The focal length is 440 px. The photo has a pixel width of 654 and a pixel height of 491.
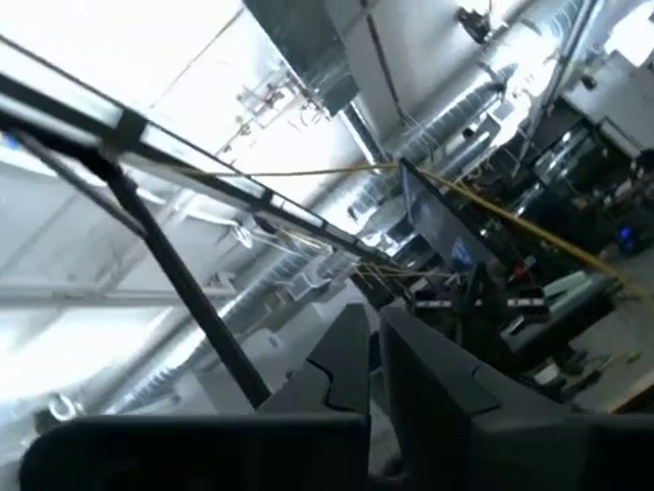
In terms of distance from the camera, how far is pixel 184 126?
2.538 m

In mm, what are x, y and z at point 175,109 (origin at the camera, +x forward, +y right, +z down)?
(2419, -834, -744)

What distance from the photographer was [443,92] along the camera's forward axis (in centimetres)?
460.9

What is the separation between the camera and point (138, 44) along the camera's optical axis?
2.038 meters

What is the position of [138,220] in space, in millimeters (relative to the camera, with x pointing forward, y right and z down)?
(910, -391, -52)

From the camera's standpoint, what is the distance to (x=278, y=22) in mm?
2288

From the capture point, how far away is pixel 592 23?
14.678 ft

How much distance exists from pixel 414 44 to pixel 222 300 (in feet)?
9.037

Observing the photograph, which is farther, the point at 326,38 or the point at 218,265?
the point at 218,265

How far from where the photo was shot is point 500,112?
187.36 inches

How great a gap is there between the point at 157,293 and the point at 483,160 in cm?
360.4

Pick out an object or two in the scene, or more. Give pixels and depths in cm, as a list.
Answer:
- ceiling (284,145): 330.6 cm

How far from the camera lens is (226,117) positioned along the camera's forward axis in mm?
2730

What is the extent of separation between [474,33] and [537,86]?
3.760ft

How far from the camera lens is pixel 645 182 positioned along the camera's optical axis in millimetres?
4776

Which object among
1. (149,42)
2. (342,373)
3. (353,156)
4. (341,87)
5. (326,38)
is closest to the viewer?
(342,373)

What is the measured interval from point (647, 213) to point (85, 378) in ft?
19.381

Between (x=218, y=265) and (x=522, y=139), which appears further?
(x=522, y=139)
